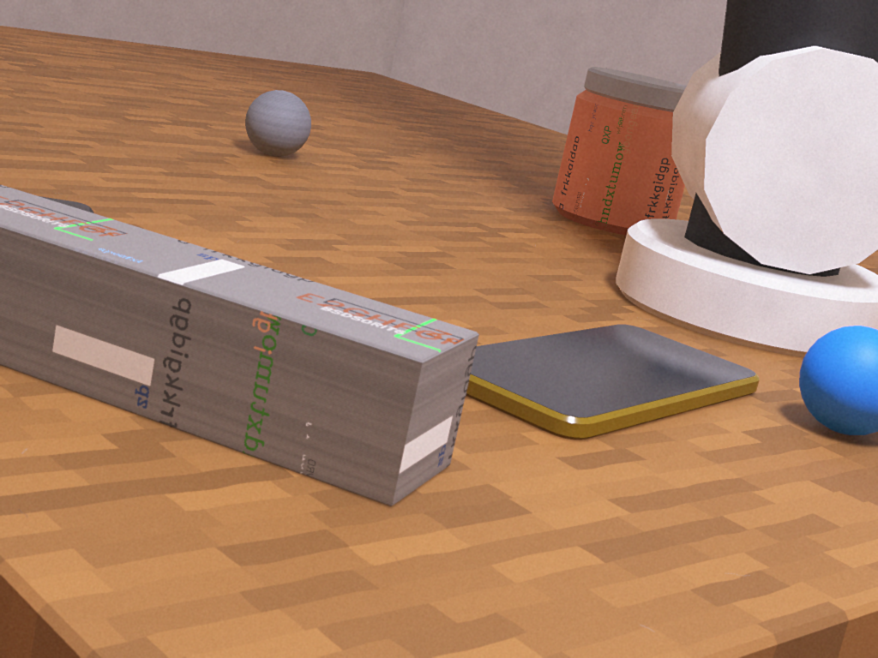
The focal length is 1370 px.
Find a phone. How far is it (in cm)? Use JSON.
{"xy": [601, 379], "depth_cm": 51.7}
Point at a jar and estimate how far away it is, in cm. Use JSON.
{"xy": [620, 152], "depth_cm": 86.4}
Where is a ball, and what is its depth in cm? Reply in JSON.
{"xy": [843, 380], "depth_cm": 52.3}
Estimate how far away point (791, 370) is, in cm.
62.7
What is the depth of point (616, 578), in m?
0.366
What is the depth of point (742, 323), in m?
0.649
